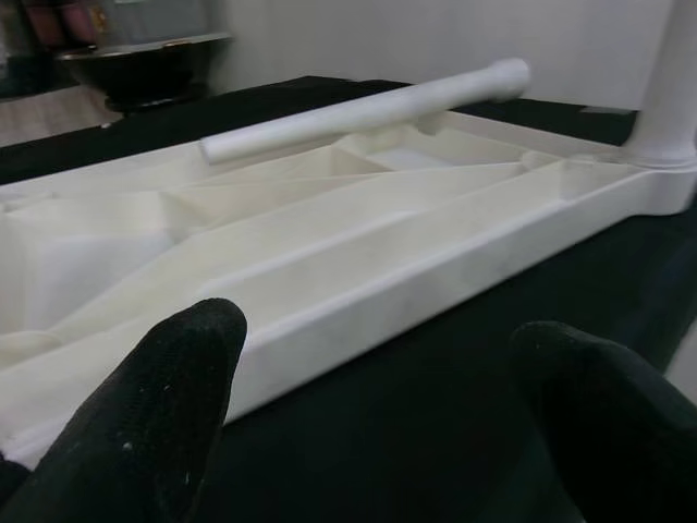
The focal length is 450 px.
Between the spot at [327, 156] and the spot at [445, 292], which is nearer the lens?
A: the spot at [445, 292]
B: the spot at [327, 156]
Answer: A
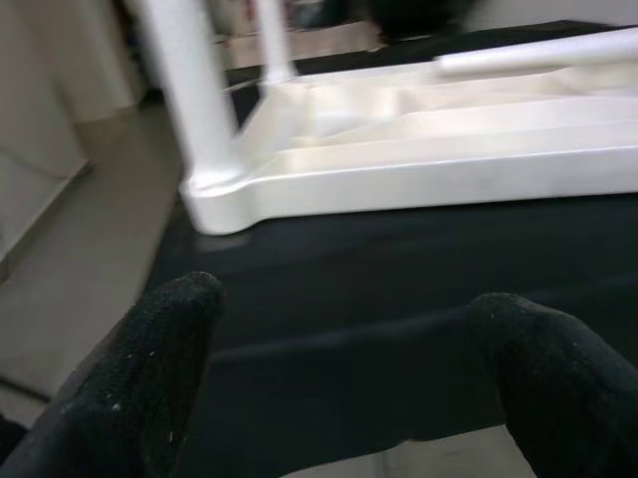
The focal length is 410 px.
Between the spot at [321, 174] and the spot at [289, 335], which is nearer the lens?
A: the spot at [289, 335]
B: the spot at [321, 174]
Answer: A
